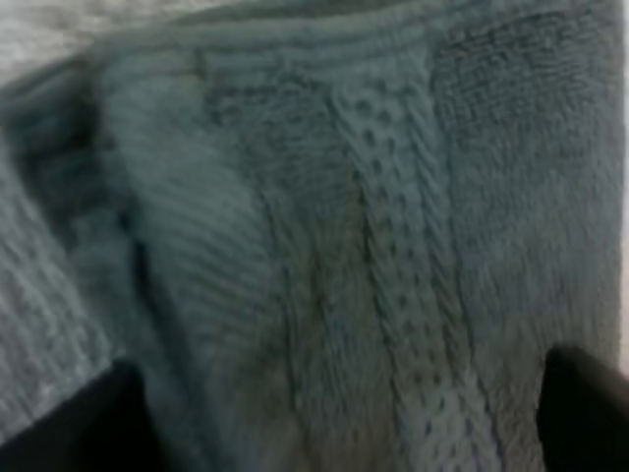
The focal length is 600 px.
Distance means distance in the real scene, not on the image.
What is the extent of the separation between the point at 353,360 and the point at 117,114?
0.060 m

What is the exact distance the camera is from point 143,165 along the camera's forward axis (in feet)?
0.292

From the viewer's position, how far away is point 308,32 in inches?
3.84

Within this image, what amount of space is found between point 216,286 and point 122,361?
1.9cm

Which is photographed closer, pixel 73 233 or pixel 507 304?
pixel 73 233

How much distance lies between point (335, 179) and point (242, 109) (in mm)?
20

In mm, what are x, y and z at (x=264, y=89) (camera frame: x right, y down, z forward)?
(-10, -25, 97)

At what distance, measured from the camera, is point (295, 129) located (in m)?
0.101

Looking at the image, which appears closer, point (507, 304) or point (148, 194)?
point (148, 194)

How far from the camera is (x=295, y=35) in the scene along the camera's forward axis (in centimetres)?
9.7

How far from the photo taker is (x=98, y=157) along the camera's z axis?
0.293 feet

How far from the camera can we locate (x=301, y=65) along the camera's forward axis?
0.322ft

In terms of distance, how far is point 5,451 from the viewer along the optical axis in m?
0.070

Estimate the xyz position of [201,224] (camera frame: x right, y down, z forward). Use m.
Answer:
(-0.019, -0.003, 0.093)

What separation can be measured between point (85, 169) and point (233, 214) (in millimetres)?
23

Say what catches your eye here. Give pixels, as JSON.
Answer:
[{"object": "towel", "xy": [393, 197]}]

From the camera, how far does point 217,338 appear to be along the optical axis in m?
0.097
